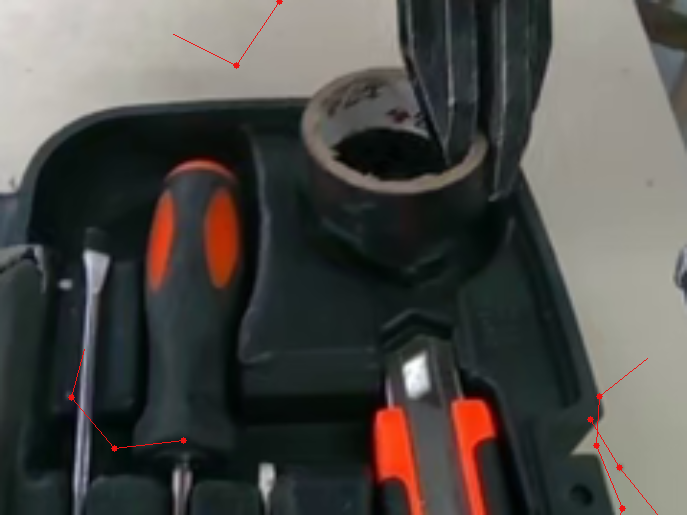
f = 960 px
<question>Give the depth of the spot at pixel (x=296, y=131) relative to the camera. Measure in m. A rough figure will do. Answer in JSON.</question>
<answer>{"answer_m": 0.26}</answer>
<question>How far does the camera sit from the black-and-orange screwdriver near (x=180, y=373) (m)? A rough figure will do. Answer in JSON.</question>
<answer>{"answer_m": 0.22}</answer>
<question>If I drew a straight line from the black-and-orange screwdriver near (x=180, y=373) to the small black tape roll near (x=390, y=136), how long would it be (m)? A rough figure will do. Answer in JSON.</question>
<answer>{"answer_m": 0.08}</answer>
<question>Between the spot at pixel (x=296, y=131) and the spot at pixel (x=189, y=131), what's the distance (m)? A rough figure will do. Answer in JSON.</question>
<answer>{"answer_m": 0.03}</answer>
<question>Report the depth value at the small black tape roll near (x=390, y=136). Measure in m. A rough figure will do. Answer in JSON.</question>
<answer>{"answer_m": 0.25}</answer>
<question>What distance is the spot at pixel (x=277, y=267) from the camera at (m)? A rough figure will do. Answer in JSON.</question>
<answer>{"answer_m": 0.24}</answer>
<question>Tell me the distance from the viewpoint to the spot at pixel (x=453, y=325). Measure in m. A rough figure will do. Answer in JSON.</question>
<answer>{"answer_m": 0.24}</answer>
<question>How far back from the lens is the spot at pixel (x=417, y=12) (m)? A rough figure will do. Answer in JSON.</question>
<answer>{"answer_m": 0.24}</answer>
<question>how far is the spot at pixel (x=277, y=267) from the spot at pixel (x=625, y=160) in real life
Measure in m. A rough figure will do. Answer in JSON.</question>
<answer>{"answer_m": 0.11}</answer>
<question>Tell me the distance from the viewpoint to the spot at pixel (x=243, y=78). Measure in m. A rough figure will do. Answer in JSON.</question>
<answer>{"answer_m": 0.32}</answer>
